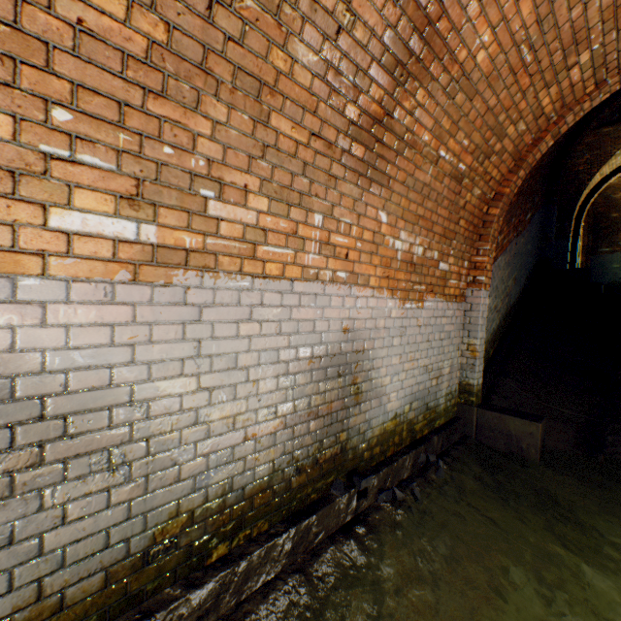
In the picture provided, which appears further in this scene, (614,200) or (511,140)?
(614,200)

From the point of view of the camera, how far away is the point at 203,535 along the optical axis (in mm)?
1729

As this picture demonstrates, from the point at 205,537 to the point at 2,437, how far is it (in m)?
1.14

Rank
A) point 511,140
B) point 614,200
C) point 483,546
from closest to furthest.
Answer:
1. point 483,546
2. point 511,140
3. point 614,200

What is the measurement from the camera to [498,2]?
2.18m

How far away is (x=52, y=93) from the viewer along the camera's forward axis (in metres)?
1.13

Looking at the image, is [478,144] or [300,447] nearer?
[300,447]

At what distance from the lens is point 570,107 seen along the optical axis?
347cm

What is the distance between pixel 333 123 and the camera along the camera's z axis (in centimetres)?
203

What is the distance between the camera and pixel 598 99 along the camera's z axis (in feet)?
11.2

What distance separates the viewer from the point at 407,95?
91.1 inches

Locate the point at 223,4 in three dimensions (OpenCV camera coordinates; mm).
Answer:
(-393, -1385, 1404)

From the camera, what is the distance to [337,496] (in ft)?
7.93

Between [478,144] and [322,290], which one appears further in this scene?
[478,144]

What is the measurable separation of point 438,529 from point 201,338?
264cm

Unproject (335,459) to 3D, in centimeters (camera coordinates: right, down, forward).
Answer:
(20, 120, 251)

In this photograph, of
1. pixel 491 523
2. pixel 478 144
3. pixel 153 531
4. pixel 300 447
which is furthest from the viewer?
pixel 478 144

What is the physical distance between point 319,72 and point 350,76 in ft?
0.84

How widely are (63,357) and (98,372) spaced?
14 cm

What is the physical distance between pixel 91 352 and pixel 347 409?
1.89m

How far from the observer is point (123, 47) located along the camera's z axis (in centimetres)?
124

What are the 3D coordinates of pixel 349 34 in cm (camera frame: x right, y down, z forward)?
(23, -162, 182)

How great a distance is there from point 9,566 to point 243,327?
4.31 feet
